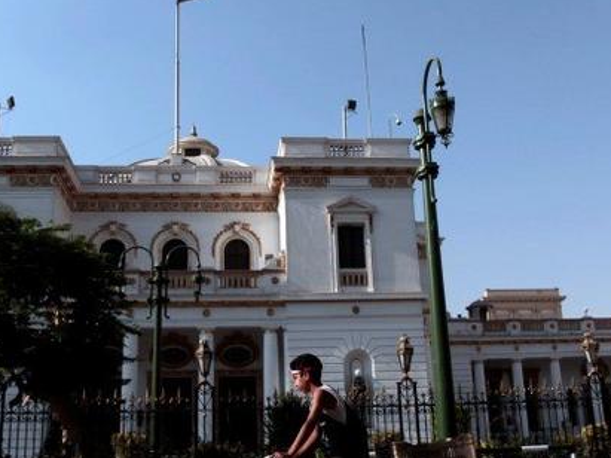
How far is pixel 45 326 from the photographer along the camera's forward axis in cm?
1104

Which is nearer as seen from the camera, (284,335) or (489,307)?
(284,335)

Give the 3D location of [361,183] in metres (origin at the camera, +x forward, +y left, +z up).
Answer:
(27.20, -2.04, 1.68)

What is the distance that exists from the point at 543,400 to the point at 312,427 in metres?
11.9

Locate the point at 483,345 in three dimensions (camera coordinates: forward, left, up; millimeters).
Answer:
(34659, -8271, -5531)

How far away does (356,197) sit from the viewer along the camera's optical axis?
2687 cm

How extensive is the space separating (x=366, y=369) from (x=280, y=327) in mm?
3330

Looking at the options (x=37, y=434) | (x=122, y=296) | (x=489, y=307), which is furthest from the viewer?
(x=489, y=307)

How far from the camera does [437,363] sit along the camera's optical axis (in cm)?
927

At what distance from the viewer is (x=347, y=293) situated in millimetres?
25529

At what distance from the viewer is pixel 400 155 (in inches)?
1099

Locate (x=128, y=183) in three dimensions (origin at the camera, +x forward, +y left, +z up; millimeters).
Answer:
(27496, 7024, 1823)

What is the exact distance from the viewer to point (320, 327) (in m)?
25.2

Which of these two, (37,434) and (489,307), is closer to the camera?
(37,434)

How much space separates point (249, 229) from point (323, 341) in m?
5.71

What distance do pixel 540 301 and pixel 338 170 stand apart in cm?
2932

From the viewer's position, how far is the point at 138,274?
24631 millimetres

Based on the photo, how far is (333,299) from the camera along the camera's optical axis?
25.4 meters

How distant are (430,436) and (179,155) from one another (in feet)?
50.9

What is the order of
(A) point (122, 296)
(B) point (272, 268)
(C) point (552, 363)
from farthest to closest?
(C) point (552, 363)
(B) point (272, 268)
(A) point (122, 296)

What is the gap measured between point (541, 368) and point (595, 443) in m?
24.1

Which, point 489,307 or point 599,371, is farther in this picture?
point 489,307

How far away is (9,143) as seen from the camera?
994 inches
